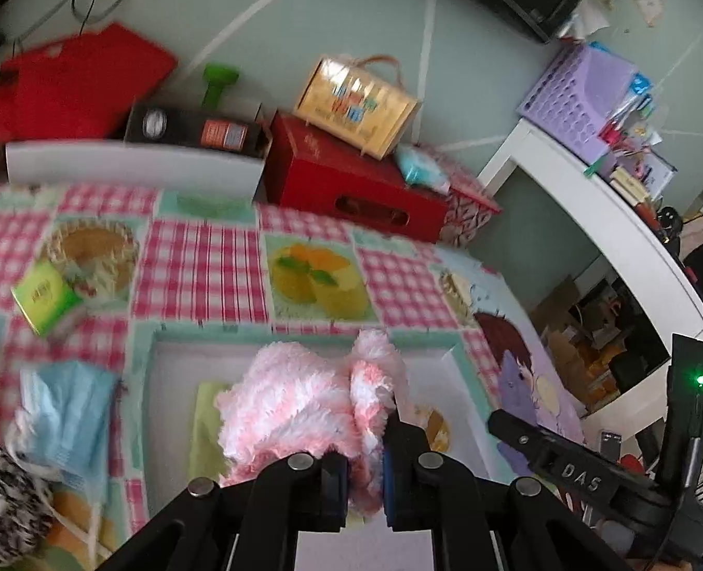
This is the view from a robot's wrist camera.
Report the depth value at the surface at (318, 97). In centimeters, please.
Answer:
51.3
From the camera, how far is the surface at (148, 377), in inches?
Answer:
6.5
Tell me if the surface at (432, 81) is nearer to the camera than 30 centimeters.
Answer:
no
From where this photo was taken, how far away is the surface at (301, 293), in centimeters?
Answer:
30.5
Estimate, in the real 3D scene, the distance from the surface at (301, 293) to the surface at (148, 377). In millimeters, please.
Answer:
168
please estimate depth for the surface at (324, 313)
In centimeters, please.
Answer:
30.0
